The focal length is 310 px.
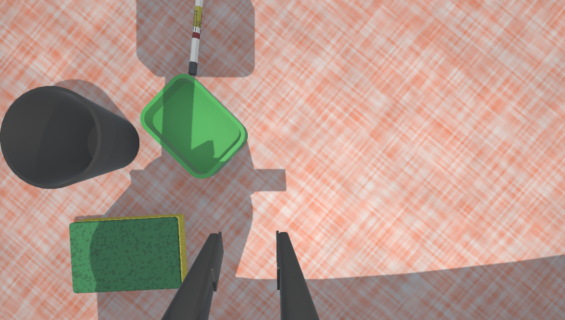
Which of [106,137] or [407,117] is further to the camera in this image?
[407,117]

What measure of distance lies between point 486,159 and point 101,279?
1.354ft

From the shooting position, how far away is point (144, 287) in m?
0.309

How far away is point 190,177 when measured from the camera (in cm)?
33.3

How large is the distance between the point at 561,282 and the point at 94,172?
0.468 metres

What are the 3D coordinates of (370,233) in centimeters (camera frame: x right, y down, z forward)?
(9.3, 7.8, 32.8)

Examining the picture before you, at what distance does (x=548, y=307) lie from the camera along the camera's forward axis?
324 millimetres

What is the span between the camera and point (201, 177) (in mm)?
310

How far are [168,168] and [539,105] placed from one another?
39.6cm

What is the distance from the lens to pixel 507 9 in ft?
1.063

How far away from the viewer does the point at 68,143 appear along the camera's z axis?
1.008 feet

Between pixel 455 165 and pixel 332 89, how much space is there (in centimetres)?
15.2

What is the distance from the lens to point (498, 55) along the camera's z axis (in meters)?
0.325

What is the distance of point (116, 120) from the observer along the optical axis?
0.286 m

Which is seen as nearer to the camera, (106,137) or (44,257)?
(106,137)

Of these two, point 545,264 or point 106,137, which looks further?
point 545,264

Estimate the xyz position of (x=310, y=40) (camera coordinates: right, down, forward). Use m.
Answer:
(0.030, -0.127, 0.329)

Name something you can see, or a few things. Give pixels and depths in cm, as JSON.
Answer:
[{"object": "cup", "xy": [64, 138], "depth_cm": 30.3}, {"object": "tray", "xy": [193, 127], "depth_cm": 32.9}, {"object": "sponge", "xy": [128, 253], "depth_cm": 30.9}, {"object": "pencil", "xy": [195, 37], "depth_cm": 32.4}]
